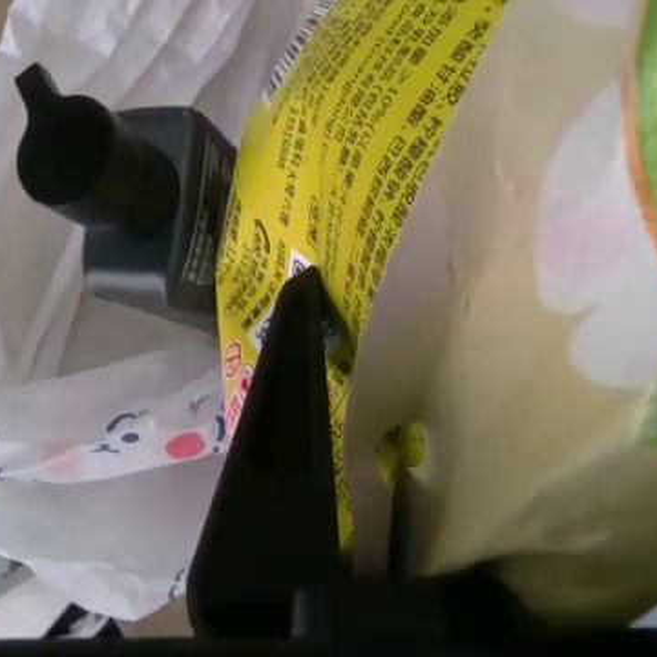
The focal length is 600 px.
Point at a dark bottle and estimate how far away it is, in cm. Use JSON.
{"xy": [130, 170], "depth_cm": 16.8}
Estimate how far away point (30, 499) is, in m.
0.239
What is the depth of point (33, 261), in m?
0.279
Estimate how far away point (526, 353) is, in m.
0.066
